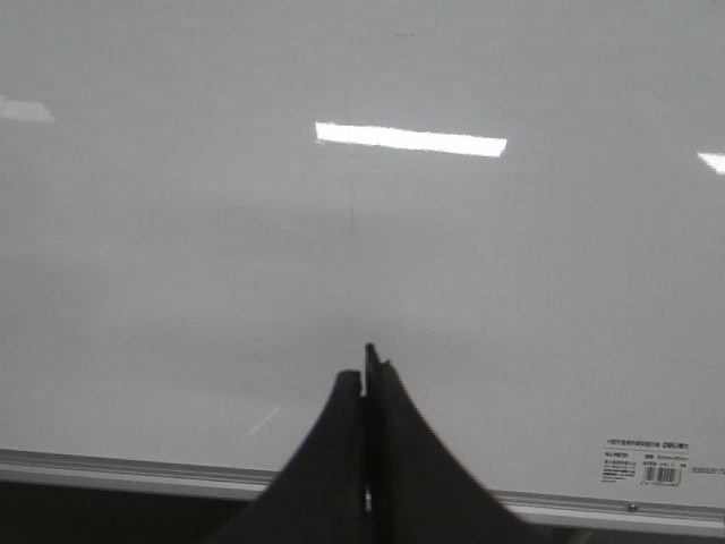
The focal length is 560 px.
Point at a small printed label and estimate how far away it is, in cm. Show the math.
Pixel: (638, 461)
Edge pixels: (602, 459), (686, 464)
Apparent span = √((686 − 602)² + (464 − 459)²) = 84 px
Physical span ≈ 4.9 cm
Depth = focal length × physical span / apparent span = 560 × 4.9 / 84 = 32.7 cm
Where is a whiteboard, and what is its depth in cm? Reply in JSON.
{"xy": [205, 260], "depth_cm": 30.5}
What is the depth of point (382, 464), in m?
0.081
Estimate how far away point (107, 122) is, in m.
0.296
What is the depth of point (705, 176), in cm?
29.9
